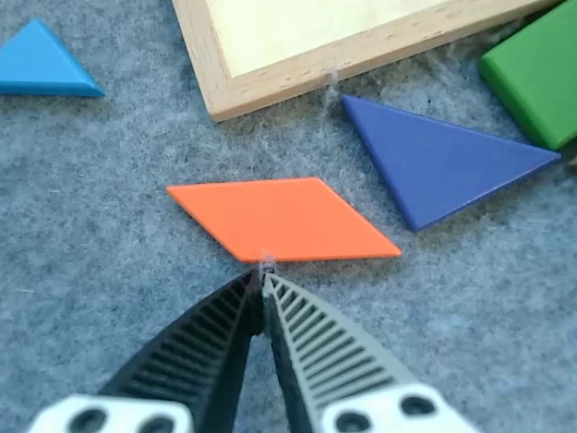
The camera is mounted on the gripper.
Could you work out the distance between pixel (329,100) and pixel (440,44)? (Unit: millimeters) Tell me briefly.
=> Straight line: 38 mm.
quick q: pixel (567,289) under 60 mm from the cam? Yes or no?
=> No
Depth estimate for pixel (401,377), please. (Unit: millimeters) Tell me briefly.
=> It's about 79 mm away.
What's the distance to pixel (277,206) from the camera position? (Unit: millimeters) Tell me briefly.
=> Looks like 126 mm.
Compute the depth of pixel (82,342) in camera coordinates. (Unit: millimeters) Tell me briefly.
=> Depth: 138 mm.
